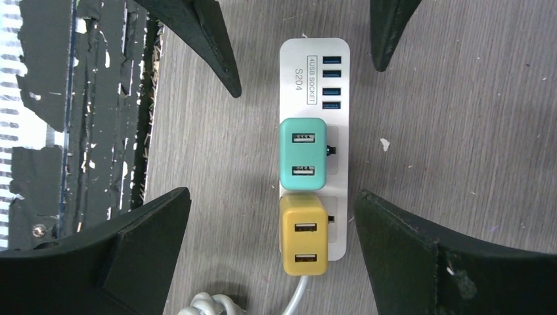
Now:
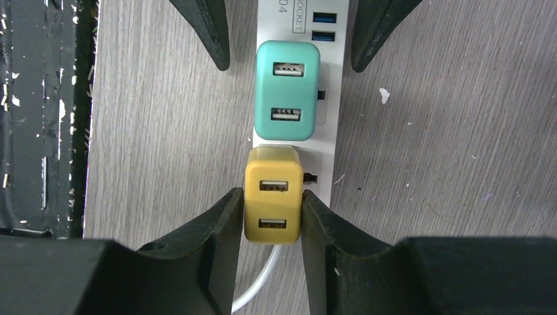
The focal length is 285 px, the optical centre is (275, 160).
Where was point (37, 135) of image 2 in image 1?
[105, 190]
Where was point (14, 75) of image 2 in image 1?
[92, 145]
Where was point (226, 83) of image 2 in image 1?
[253, 141]
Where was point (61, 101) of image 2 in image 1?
[124, 162]
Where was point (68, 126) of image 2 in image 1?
[129, 182]
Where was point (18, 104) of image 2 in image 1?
[93, 166]
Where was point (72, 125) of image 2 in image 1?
[132, 181]
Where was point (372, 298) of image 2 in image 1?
on the gripper
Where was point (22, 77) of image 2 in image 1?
[98, 146]
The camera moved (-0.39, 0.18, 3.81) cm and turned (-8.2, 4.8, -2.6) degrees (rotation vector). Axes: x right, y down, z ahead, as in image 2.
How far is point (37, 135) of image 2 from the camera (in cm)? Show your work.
Same point in image 1: (105, 190)
Lens distortion: small
Without the rotation = (105, 190) rotated by (8.2, -4.8, 2.6) degrees = (71, 141)
Parallax in x = 71 − 37 = 34 px
Pixels from centre = 71 − 275 = -204 px
Depth = (focal length × move right − pixels from centre × move ahead) / parallax = (285 × (-0.39) − (-204) × 3.81) / 34 = (-111.15 − (-777.24)) / 34 = 666.09 / 34 = 19.6 cm
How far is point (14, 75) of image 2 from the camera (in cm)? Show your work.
Same point in image 1: (92, 145)
Lens distortion: small
Without the rotation = (92, 145) rotated by (8.2, -4.8, 2.6) degrees = (54, 92)
Parallax in x = 54 − 14 = 40 px
Pixels from centre = 54 − 275 = -221 px
Depth = (focal length × move right − pixels from centre × move ahead) / parallax = (285 × (-0.39) − (-221) × 3.81) / 40 = (-111.15 − (-842.01)) / 40 = 730.86 / 40 = 18.3 cm
